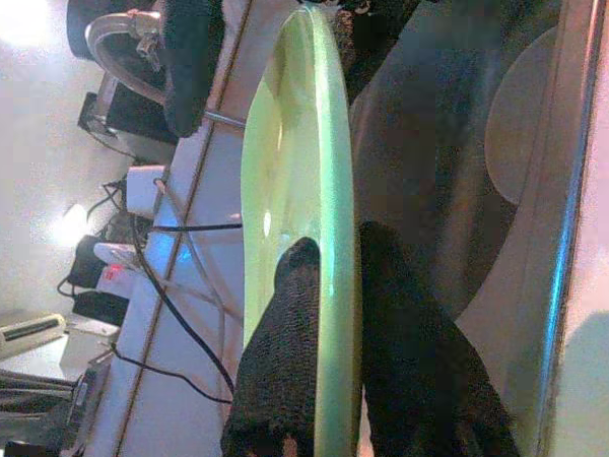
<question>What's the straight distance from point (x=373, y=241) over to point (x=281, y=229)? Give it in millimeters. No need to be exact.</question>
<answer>About 108mm</answer>
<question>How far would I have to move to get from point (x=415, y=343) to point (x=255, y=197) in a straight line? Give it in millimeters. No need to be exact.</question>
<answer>About 171mm</answer>
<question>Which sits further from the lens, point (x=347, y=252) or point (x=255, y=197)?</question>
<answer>Point (x=255, y=197)</answer>
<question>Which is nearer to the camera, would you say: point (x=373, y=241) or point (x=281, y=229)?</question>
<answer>Point (x=373, y=241)</answer>
